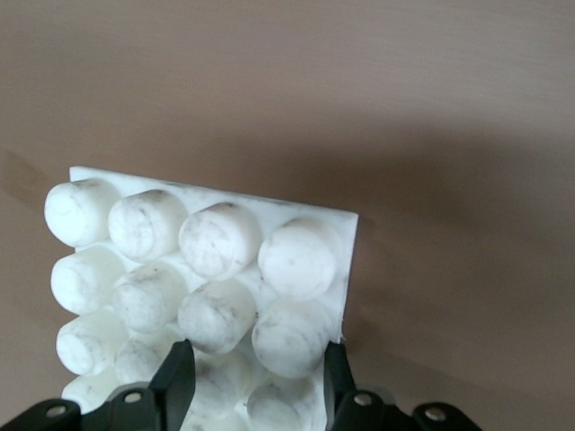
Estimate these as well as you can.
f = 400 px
### Farther one, point (x=507, y=129) or point (x=230, y=213)?
point (x=230, y=213)

### dist point (x=440, y=352) to point (x=294, y=202), in cm?
~7.6 cm

### Which of these is closer to the viewer: point (x=324, y=396) or point (x=18, y=264)?
point (x=324, y=396)

### What distance separates point (x=294, y=202) from the camera, in cm?
~14.6 cm

### In three-dimensional space, how far apart are point (x=18, y=264) and point (x=507, y=129), in cm?
~22.4 cm

### How far is point (x=440, y=352) from me, looking through this camera, in cm?
~14.2 cm

### What's the depth of point (x=412, y=389) in this frame, in cm?
~14.9 cm

